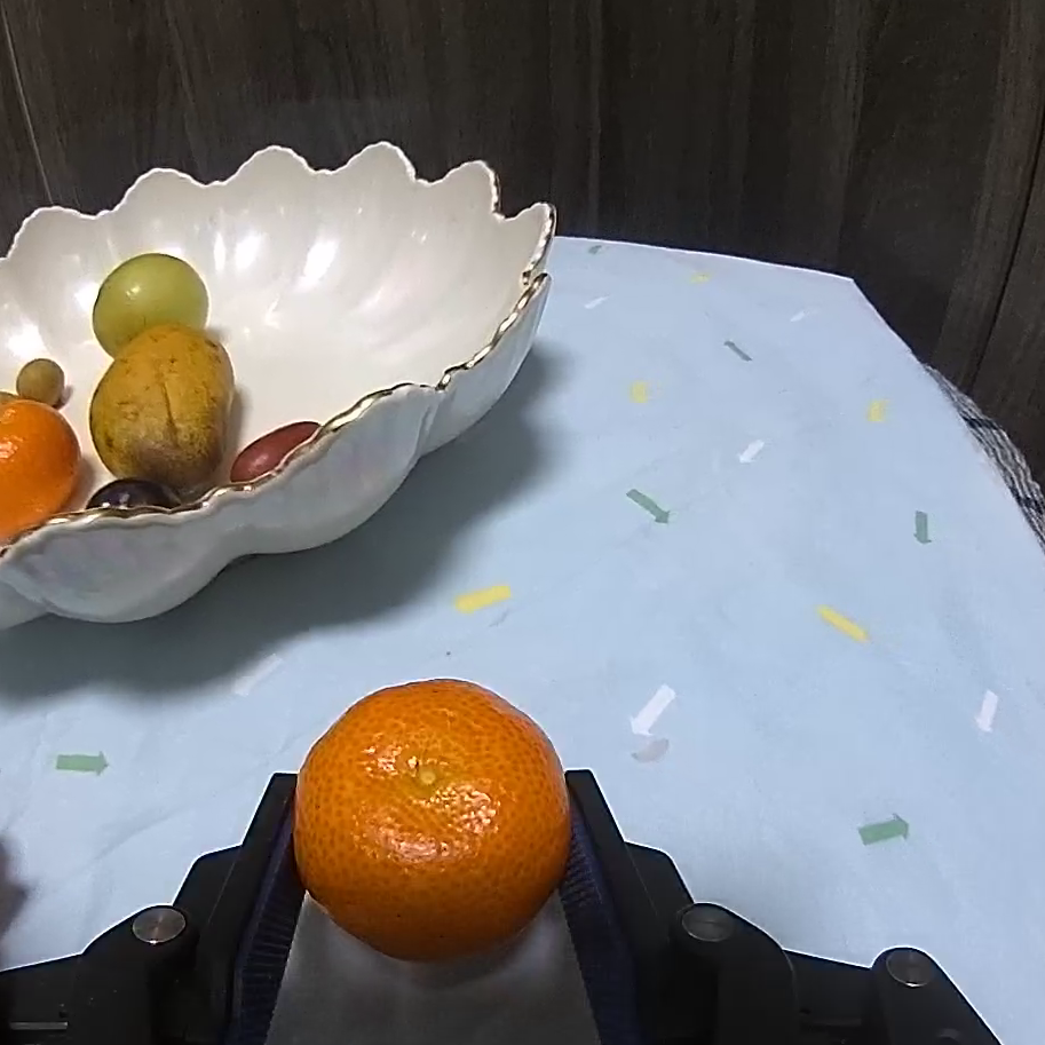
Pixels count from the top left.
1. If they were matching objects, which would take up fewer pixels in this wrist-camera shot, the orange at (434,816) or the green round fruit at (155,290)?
The green round fruit
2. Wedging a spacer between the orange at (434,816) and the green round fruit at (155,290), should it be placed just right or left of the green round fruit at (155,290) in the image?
Right
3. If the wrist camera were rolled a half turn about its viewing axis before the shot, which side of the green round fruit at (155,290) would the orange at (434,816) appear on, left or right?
Left
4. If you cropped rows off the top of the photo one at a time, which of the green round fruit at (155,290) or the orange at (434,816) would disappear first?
The green round fruit
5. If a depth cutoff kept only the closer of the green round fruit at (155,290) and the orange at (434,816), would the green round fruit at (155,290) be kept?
No
